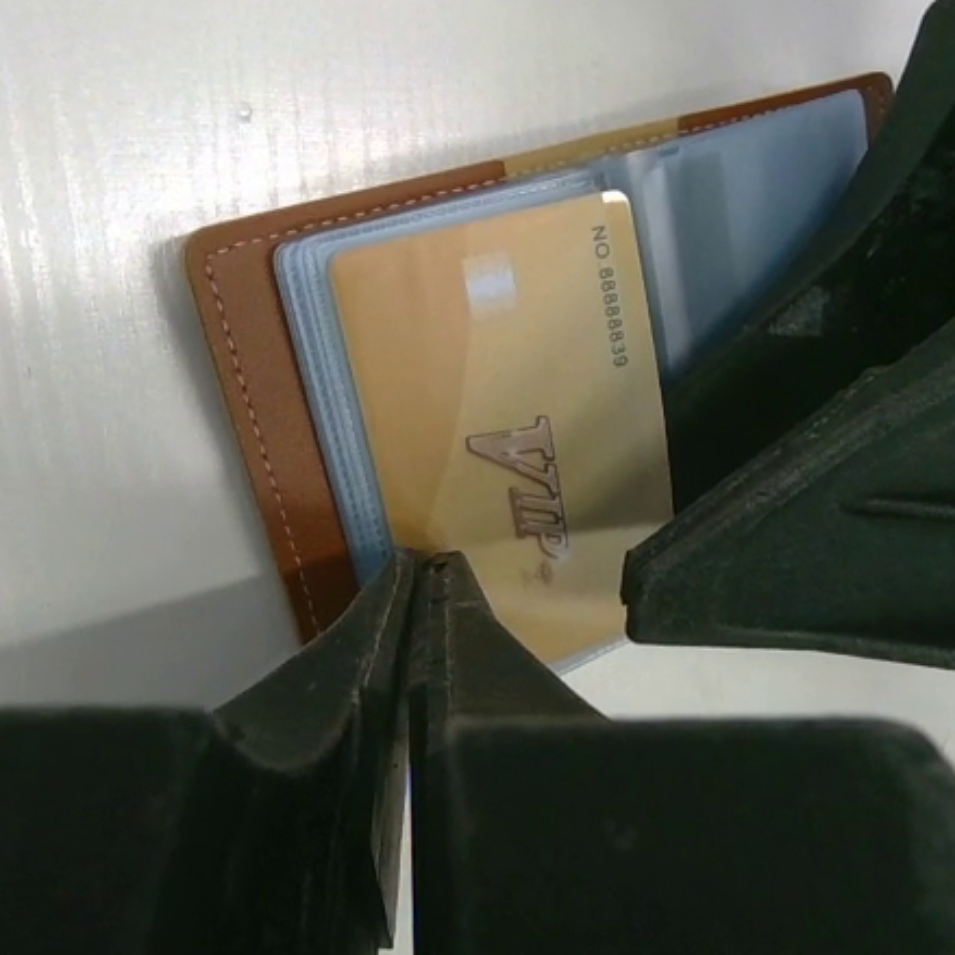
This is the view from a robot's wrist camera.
<question>Actual length of the gold card, please. Report lengths in centimeters. No need to be exact.</question>
<answer>It's 8cm long.</answer>
<question>Tell me the distance between the card holder @ (231, 275) and the gold card @ (497, 333). Report lengths in centimeters. No need to be exact.</question>
<answer>I'd say 4cm.</answer>
